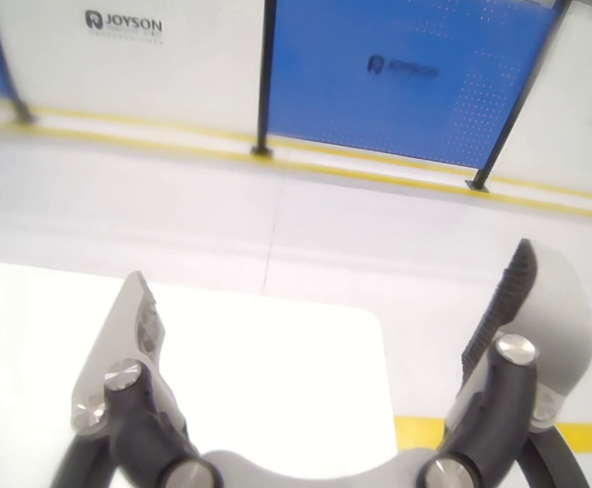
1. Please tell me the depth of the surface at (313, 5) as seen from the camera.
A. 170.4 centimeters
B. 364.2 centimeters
A
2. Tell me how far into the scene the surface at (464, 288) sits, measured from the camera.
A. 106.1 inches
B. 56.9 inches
B
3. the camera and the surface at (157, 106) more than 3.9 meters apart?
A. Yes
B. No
B
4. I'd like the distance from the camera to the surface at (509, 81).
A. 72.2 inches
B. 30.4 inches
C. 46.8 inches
A
